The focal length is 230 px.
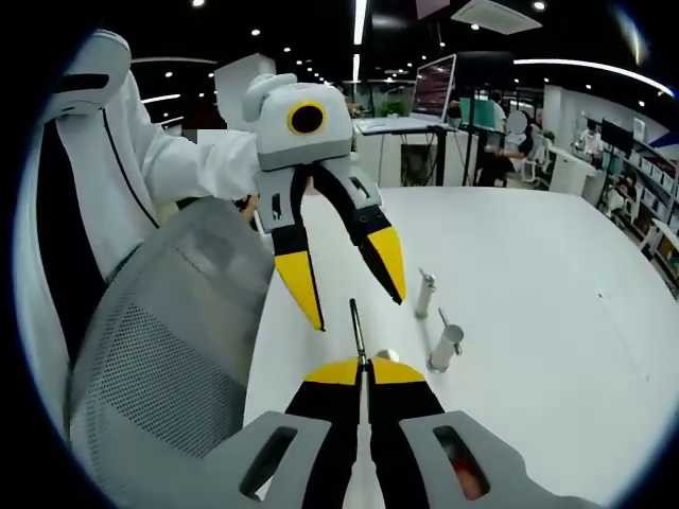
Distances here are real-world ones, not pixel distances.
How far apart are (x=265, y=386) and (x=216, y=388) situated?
2.77 inches

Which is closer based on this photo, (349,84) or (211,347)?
(211,347)

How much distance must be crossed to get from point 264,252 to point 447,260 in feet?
1.000

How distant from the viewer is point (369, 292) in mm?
308

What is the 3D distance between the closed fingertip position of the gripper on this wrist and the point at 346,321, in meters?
0.148

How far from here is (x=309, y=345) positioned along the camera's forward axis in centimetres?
24.8

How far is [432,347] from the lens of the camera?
23.1cm

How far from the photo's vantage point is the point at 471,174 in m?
1.844

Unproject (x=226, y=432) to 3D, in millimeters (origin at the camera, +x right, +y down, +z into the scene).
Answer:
(-147, 201, 174)

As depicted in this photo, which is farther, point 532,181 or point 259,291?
point 532,181

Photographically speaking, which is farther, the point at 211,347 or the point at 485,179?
the point at 485,179

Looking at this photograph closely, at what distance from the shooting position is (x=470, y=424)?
0.154 feet

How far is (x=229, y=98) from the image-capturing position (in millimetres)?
2664

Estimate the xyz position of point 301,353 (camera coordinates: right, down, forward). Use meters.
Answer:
(-0.059, 0.108, 0.240)

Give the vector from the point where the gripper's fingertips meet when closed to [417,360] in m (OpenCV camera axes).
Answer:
(0.066, 0.046, 0.095)

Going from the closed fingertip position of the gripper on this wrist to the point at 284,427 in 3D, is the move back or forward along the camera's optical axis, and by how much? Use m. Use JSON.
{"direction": "back", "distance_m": 0.076}

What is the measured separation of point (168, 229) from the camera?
0.224m

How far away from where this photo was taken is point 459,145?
5.399ft

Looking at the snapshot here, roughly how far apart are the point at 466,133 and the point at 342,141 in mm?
1997

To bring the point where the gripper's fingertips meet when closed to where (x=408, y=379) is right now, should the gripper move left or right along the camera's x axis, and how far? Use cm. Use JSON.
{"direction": "right", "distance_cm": 2.0}

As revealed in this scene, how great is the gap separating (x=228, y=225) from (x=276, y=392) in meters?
0.251

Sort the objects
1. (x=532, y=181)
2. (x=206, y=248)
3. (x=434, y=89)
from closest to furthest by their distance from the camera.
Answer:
1. (x=206, y=248)
2. (x=434, y=89)
3. (x=532, y=181)

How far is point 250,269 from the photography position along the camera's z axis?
13.44 inches

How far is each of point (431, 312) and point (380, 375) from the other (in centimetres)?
20.1

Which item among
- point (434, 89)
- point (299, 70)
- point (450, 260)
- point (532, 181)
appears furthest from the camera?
point (299, 70)

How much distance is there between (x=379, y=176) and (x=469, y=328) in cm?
199.2

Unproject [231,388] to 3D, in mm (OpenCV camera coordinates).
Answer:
(-153, 163, 222)
